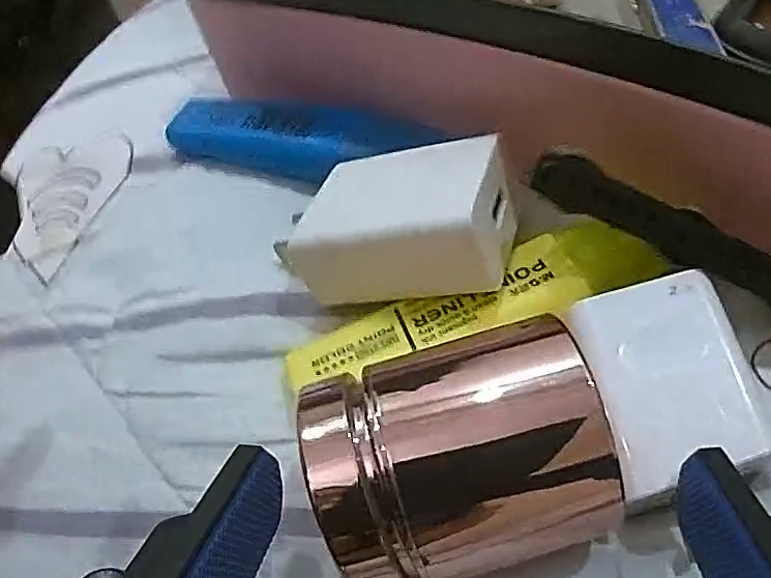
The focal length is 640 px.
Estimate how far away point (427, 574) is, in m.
0.107
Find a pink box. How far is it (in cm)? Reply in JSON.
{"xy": [695, 121], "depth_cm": 13.5}
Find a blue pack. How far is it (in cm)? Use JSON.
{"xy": [675, 2], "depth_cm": 19.8}
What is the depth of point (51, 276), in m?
0.180
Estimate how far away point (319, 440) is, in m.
0.106
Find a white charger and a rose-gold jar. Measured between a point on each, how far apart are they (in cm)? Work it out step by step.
White charger: at (406, 220), depth ≈ 14.0 cm
Rose-gold jar: at (463, 427), depth ≈ 10.5 cm
Difference across the image ≈ 4.1 cm
Depth difference = 14.0 - 10.5 = 3.5 cm
Straight-line distance = sqrt(difference across the image^2 + depth difference^2) = sqrt(4.1^2 + 3.5^2) = 5.4 cm
